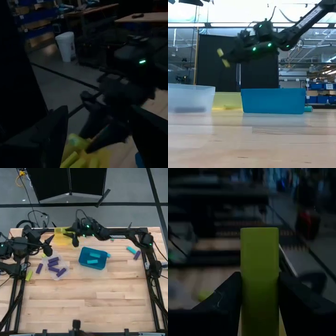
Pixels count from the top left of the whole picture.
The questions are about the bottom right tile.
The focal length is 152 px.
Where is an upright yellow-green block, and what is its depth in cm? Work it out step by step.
Position in the image: (260, 280)
Opposite edges: (242, 281), (277, 281)
Size in pixels = 277 - 242 = 35 px
Real size ~ 2.1 cm
Distance from the camera = focal length * real size / size in pixels = 152 * 2.1 / 35 = 9.1 cm
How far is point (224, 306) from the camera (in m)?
0.061
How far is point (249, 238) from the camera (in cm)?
9.4
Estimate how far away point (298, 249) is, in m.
2.221
